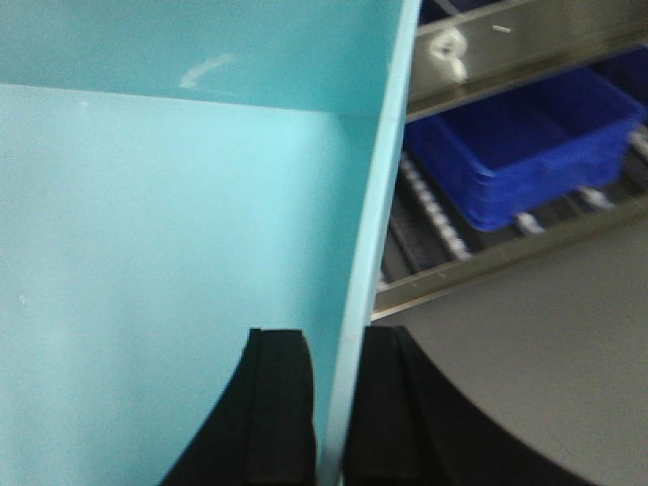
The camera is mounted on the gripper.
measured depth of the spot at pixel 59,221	8.6 inches
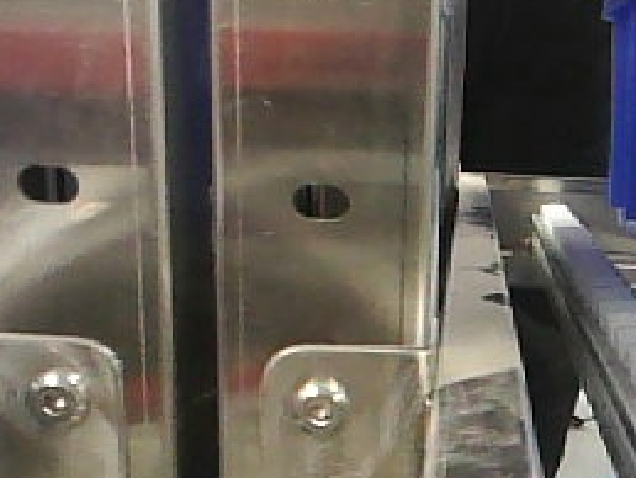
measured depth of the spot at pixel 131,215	10.5 inches
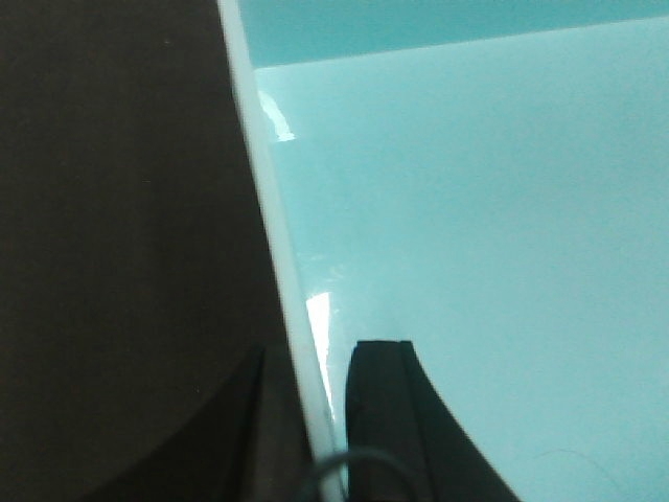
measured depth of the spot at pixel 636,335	8.3 inches
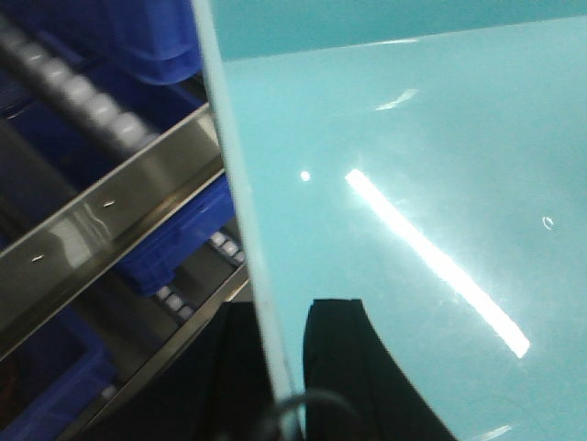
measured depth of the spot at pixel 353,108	8.8 inches
